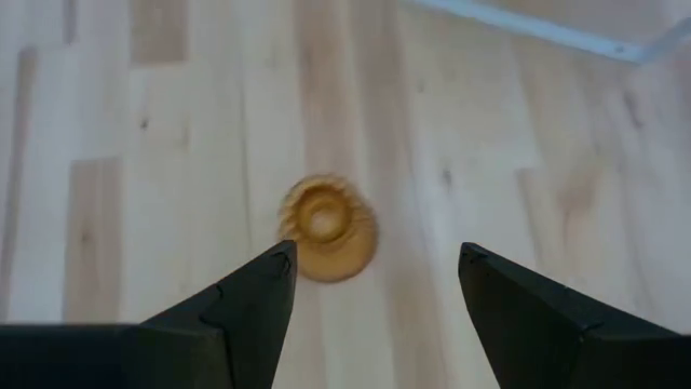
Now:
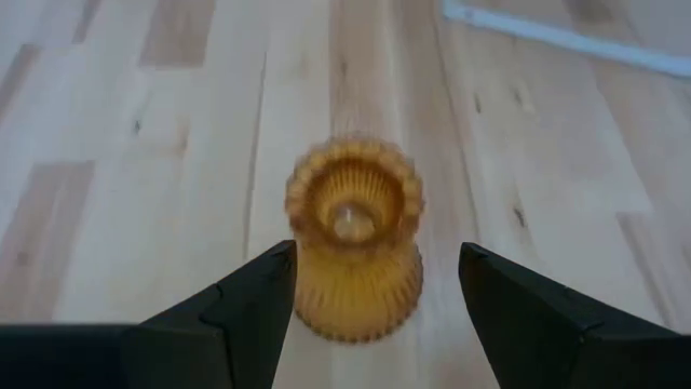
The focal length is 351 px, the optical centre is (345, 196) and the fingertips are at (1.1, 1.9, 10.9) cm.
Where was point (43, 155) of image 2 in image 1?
[74, 151]
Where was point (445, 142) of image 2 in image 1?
[393, 120]
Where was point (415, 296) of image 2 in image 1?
[374, 246]
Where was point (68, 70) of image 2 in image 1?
[70, 73]
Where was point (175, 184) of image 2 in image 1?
[187, 173]
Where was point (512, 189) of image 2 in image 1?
[443, 156]
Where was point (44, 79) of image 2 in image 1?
[52, 82]
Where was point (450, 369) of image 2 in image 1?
[402, 287]
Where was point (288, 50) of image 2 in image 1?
[260, 43]
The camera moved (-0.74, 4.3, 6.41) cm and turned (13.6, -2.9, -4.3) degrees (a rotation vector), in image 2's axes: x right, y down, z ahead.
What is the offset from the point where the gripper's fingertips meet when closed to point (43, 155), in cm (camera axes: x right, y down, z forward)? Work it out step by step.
Same point in image 1: (74, 151)
Lens distortion: small
With the camera's turn undone = (74, 151) rotated by (-13.6, 2.9, 4.3) degrees = (104, 216)
Disparity in x = 104 − 43 = 61 px
Pixels from centre = 104 − 345 = -241 px
Depth = (focal length × move right − pixels from centre × move ahead) ÷ disparity = (351 × (-0.74) − (-241) × 6.41) ÷ 61 = (-259.74 − (-1544.81)) ÷ 61 = 1285.07 ÷ 61 = 21.1 cm
Right of the camera ≈ -18.4 cm
Down from the camera ≈ -2.5 cm
From the fingertips = (right, down, depth) − fingertips = (-18.4, -2.5, 21.1) − (1.1, 1.9, 10.9) = (-19.5, -4.4, 10.2) cm
Is that point where the fingertips would close? no
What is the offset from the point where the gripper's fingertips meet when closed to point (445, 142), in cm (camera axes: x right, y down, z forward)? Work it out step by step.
Same point in image 1: (393, 120)
Lens distortion: small
With the camera's turn undone = (393, 120) rotated by (-13.6, 2.9, 4.3) degrees = (412, 209)
Disparity in y = 209 − 142 = 67 px
Pixels from centre = 209 − 196 = 13 px
Depth = (focal length × move down − pixels from centre × move ahead) ÷ disparity = (351 × 4.3 − 13 × 6.41) ÷ 67 = (1509.3 − 83.33) ÷ 67 = 1425.97 ÷ 67 = 21.3 cm
Right of the camera = (x − centre x) × depth ÷ focal length = (445 − 345) × 21.3 ÷ 351 = 6.1 cm
Down from the camera = (y − centre y) × depth ÷ focal length = (142 − 196) × 21.3 ÷ 351 = -3.3 cm
From the fingertips = (right, down, depth) − fingertips = (6.1, -3.3, 21.3) − (1.1, 1.9, 10.9) = (5.0, -5.2, 10.4) cm
Is that point where the fingertips would close? no
